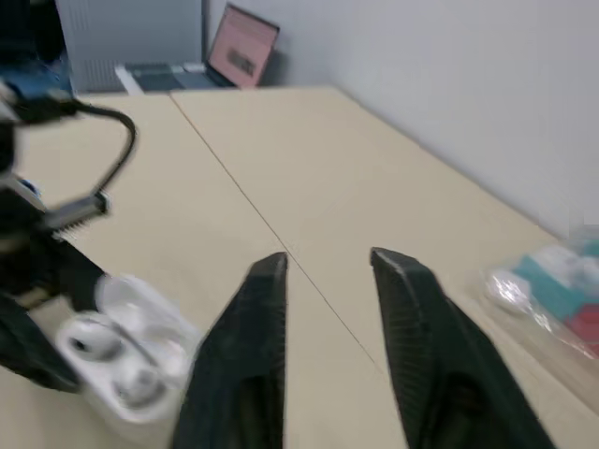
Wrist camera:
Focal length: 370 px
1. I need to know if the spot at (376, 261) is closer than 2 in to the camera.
No.
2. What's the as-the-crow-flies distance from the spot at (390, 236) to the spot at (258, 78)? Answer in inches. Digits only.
30.0
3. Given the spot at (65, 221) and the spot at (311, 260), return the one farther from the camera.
spot at (311, 260)
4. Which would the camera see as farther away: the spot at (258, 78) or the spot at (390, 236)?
spot at (258, 78)
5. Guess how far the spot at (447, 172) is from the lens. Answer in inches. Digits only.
25.3
